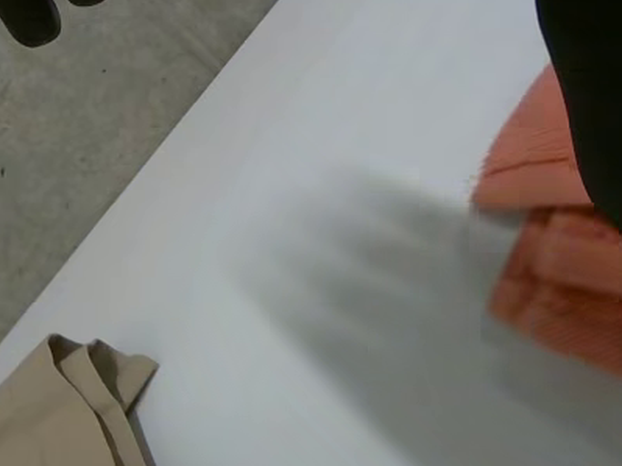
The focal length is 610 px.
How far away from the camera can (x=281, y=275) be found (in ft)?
1.053

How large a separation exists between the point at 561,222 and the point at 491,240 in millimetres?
34

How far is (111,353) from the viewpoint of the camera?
36.9 cm

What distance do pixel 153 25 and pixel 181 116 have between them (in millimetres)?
92

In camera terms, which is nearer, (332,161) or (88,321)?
(332,161)

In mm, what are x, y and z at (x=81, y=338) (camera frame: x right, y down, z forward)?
(-171, 79, 452)

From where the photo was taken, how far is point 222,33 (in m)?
0.600

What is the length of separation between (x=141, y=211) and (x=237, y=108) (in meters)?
0.123

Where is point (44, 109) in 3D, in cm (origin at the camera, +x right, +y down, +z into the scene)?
(-24.5, -11.3, 54.1)

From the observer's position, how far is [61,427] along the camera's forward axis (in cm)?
30.3

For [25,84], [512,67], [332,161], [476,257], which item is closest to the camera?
[476,257]

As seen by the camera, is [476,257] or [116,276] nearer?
[476,257]

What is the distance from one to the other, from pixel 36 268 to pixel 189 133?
20.2 cm

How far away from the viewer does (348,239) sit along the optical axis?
0.301 meters

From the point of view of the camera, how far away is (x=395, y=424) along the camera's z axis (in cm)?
22.4

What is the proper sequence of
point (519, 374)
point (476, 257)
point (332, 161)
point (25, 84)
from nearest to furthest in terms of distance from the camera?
point (519, 374)
point (476, 257)
point (332, 161)
point (25, 84)

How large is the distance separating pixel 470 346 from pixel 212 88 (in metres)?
0.438

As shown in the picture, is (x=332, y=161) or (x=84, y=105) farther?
(x=84, y=105)

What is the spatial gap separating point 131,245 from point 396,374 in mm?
314

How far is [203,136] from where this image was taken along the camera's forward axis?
1.717 ft

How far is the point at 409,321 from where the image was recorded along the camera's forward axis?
9.69 inches

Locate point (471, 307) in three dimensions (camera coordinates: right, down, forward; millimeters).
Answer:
(58, 27, 231)

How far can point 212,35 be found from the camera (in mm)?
596
